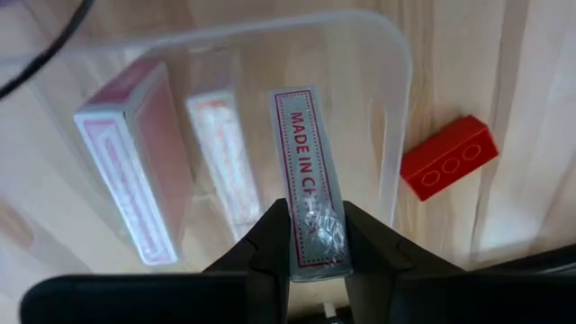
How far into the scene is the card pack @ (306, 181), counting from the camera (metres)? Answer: Around 0.093 m
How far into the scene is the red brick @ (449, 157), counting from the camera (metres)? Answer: Around 0.207 m
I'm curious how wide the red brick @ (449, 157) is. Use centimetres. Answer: Around 3.7 cm
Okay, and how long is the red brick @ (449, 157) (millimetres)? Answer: Around 66 mm
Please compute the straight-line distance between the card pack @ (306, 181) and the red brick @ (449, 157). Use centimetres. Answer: Around 15.9 cm
